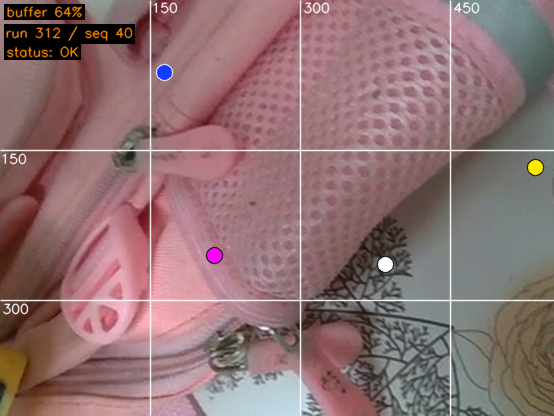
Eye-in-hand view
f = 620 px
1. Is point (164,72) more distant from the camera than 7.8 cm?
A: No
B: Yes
B
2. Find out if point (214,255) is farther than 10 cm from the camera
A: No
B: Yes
B
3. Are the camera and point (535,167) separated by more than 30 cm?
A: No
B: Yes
A
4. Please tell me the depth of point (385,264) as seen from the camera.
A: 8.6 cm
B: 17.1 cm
B
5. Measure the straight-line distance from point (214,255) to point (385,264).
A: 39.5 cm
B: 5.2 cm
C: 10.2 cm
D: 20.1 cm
B
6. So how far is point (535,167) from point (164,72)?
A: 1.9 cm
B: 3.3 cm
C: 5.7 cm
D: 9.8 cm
D
